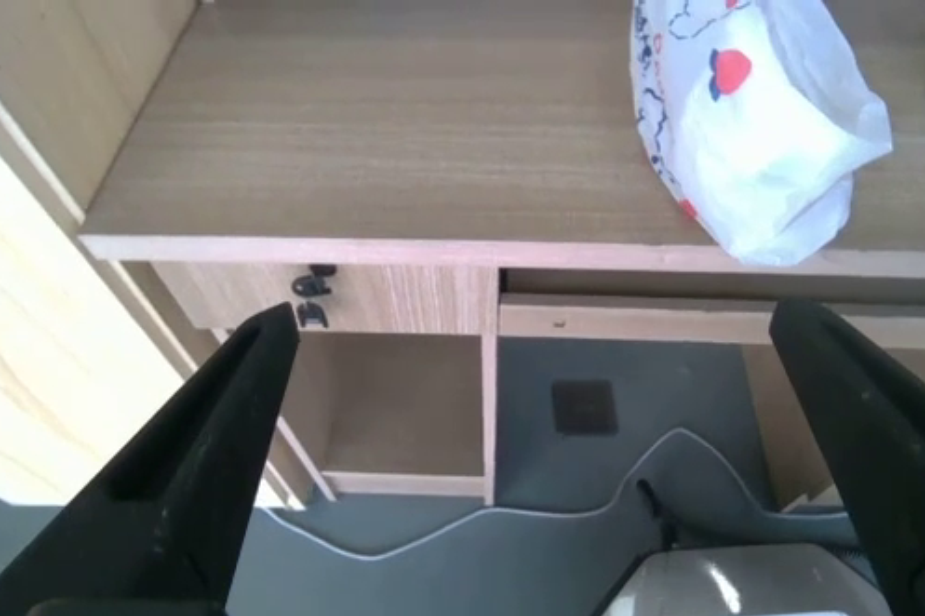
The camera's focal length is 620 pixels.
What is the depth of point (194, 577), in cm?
8.7
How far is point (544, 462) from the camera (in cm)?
106.7
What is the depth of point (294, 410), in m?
0.822
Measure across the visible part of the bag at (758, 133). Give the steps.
Real size: about 17.4 cm
Edge pixels: (641, 133), (890, 133)
Size in the image = 890 - 641 = 249 px
